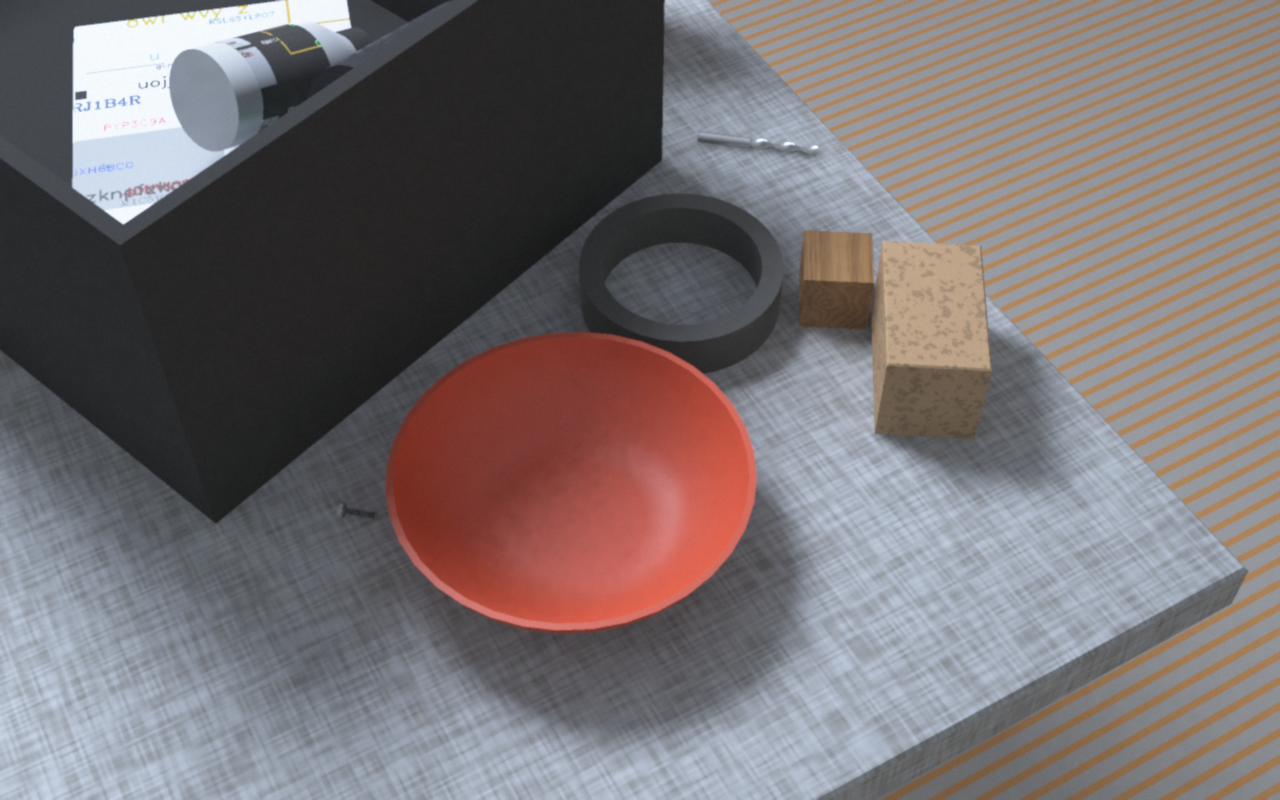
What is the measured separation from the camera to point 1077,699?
1.368 m

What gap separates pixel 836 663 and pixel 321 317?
0.257m

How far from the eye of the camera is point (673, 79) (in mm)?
895

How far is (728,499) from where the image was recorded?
0.689 metres

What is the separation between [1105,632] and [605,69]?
1.101 feet

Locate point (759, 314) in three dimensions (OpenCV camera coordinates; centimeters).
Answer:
(5.5, -3.9, 75.4)

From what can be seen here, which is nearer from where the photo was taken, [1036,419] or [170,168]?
[1036,419]

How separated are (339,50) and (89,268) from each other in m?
0.233

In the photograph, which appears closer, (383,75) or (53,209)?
(53,209)

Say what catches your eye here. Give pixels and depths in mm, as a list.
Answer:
- box (929,340): 711 mm
- bottle (253,79): 765 mm

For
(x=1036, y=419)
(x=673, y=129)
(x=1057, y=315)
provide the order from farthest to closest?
1. (x=1057, y=315)
2. (x=673, y=129)
3. (x=1036, y=419)

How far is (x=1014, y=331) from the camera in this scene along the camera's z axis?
2.558 ft

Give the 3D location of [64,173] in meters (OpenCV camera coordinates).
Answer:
(-0.294, -0.116, 0.843)

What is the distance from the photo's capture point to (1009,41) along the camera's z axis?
1910 mm

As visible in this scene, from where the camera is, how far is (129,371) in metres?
0.659

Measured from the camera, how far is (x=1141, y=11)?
1.945m

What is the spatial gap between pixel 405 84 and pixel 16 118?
0.318 meters

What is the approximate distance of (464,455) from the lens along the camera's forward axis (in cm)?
71.7
